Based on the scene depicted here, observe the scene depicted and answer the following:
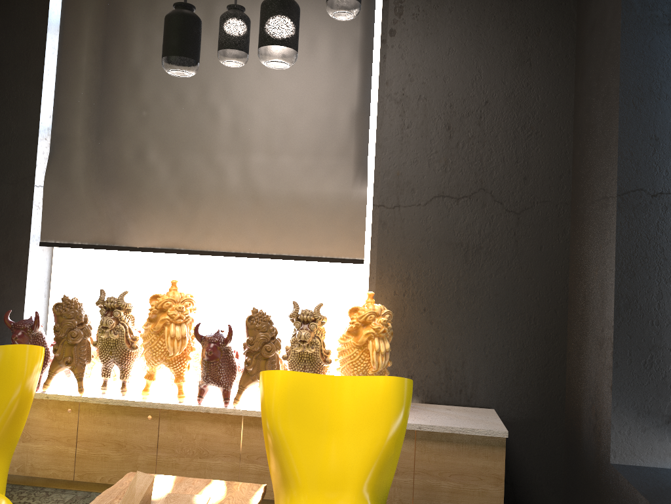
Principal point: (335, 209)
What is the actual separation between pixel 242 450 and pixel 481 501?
1.25m

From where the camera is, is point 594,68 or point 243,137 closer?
point 594,68

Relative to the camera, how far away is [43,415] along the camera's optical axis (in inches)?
125

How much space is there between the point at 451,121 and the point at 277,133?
1.12m

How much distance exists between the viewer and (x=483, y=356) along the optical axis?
11.0 ft

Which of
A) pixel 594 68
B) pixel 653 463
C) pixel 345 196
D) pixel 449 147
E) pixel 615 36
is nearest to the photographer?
pixel 653 463

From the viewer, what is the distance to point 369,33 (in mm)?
3787

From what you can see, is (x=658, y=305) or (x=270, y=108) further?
(x=270, y=108)

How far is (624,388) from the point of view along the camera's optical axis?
8.62ft

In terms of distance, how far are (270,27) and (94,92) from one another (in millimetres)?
2649

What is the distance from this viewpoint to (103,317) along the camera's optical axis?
10.2 feet

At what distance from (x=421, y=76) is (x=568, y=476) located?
7.90 ft

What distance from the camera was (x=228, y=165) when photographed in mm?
3794

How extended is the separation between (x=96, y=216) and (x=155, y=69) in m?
1.05

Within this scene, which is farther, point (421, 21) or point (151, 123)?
point (151, 123)

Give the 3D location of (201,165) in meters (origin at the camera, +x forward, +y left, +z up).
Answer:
(3.81, 0.88, 0.29)

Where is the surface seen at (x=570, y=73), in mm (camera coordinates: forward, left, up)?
(3407, -1381, 799)

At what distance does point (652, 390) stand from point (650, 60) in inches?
59.6

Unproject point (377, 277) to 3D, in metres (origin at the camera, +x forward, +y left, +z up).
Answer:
(3.44, -0.25, -0.40)

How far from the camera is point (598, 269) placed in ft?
9.42

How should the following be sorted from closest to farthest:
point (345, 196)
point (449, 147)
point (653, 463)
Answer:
point (653, 463), point (449, 147), point (345, 196)

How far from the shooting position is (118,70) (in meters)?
3.88

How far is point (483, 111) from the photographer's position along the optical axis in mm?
3442
